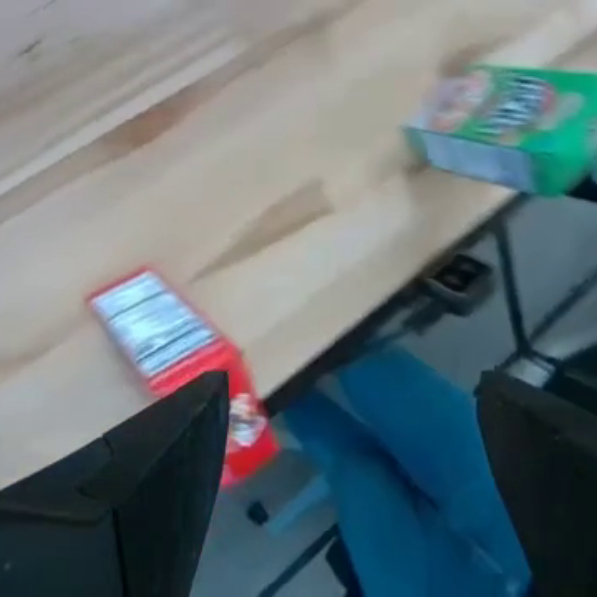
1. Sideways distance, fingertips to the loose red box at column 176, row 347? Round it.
7 centimetres to the left
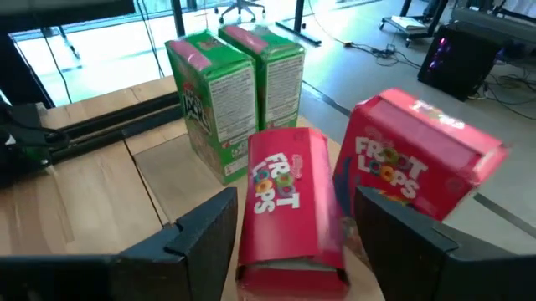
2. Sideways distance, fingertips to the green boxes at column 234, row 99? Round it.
4 centimetres to the left
